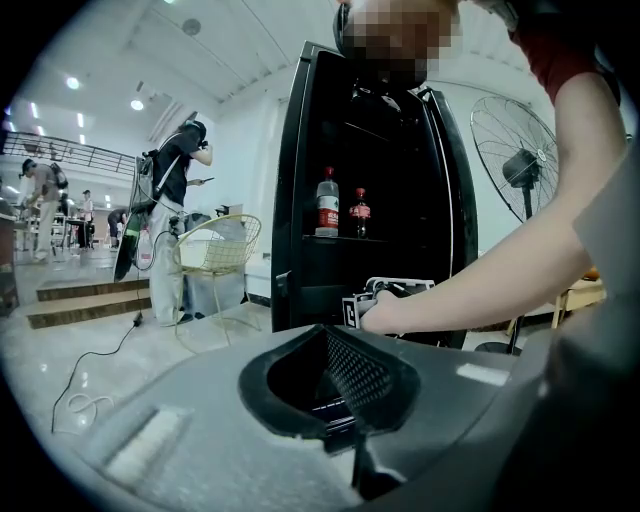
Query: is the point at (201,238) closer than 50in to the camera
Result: Yep
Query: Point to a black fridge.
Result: (379,180)
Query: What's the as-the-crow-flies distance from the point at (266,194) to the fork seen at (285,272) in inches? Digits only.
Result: Not visible
